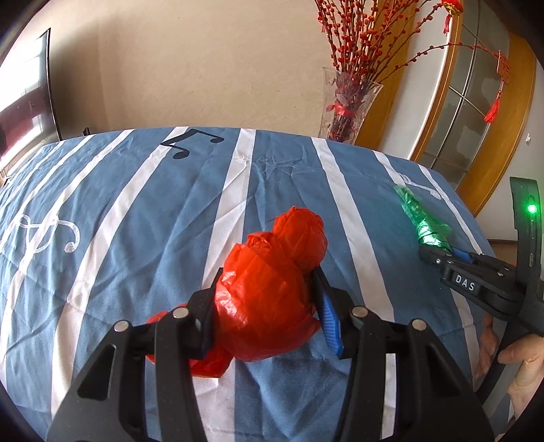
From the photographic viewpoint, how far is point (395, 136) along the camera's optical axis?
2.356 ft

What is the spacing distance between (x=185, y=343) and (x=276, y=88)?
2.474ft

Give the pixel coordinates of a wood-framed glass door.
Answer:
(476, 102)

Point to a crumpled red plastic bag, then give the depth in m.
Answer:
(272,289), 0.087 m

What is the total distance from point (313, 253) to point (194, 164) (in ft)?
0.70

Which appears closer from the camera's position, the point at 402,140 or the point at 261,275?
the point at 261,275

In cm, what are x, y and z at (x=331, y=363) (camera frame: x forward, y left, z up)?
(11.6, -4.3, -9.8)

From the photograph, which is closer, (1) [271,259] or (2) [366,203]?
(1) [271,259]

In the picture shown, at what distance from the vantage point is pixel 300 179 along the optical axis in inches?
10.24

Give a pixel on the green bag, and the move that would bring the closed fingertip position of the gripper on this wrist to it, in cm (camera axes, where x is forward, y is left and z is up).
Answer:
(425,224), offset (6.1, -17.8, 3.2)

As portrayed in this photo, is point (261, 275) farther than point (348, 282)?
No

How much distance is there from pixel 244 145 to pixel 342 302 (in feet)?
0.93

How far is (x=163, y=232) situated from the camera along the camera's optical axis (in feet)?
0.58

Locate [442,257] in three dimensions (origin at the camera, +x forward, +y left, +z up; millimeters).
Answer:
(149, -166, -34)

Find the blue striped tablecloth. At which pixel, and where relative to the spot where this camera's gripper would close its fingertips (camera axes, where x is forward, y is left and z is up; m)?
[136,210], offset (0.059, 0.142, 0.047)

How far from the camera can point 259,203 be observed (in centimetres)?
21.9

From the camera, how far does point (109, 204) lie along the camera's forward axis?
7.49 inches

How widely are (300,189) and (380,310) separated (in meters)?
0.16

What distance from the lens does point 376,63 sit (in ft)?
0.95

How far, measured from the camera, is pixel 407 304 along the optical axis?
0.15 m

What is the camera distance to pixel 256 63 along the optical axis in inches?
21.62

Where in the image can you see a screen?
[31, 95]
